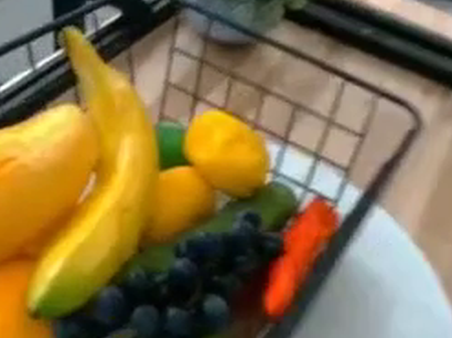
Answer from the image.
- If the red chilli were exchanged with the banana, would the red chilli have to travel rightward in the camera's view?
- no
- If you stood beside the camera facing the same way as the lens, which side is the red chilli on, right or left?
- right
- Were the photo printed and hung upside down on a wall, which of the banana or the red chilli would be seen nearer the floor?
- the banana
- Looking from the camera, where would a wedge on the lemon stop it from drifting sideways into the banana, left or right?
- left
- Which has less clearance from the photo's top edge, the banana or the red chilli?
- the banana
